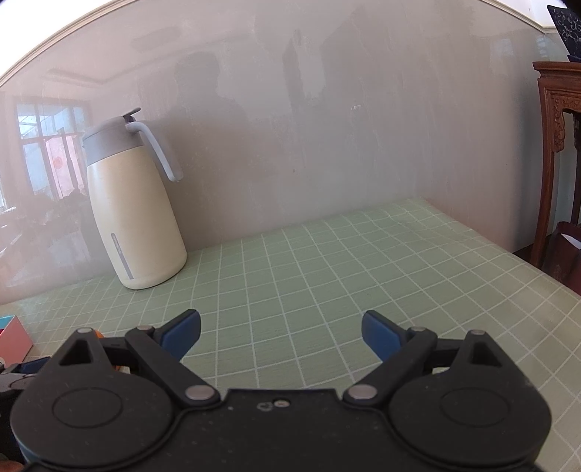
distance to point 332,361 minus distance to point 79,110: -16.3 centimeters.
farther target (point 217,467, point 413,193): Point 413,193.
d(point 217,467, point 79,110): 59.3 centimeters.
